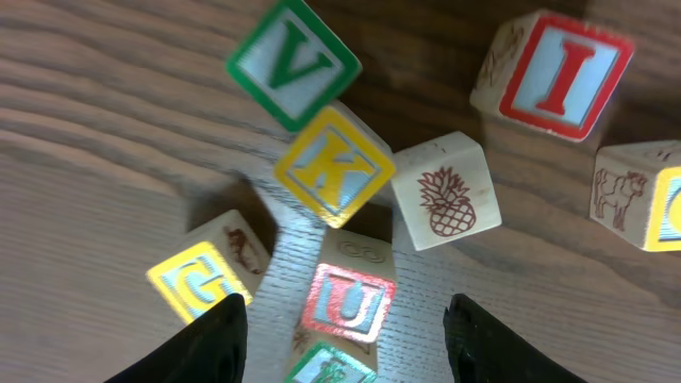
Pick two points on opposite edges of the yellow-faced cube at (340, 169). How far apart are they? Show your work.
Real size ≈ 3.0 cm
Endpoints: (301, 133), (370, 197)
Size in the image = sqrt((370 - 301)^2 + (197 - 133)^2) = 94 px
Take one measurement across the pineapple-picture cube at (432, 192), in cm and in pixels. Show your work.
Real size ≈ 2.9 cm
Endpoints: (399, 203), (488, 175)
Size in the image = sqrt((488 - 399)^2 + (203 - 175)^2) = 93 px
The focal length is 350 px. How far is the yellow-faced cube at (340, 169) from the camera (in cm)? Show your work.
Depth = focal length * real size / size in the image = 350 * 3.0 / 94 = 11.2 cm
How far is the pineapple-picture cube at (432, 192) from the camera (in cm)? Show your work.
Depth = focal length * real size / size in the image = 350 * 2.9 / 93 = 10.9 cm
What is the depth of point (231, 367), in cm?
8.4
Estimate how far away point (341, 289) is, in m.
0.13
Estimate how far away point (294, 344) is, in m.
0.15
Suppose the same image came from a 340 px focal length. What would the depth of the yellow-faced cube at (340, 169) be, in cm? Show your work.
Depth = focal length * real size / size in the image = 340 * 3.0 / 94 = 10.9 cm
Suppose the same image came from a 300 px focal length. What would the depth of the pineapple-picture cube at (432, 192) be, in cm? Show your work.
Depth = focal length * real size / size in the image = 300 * 2.9 / 93 = 9.4 cm
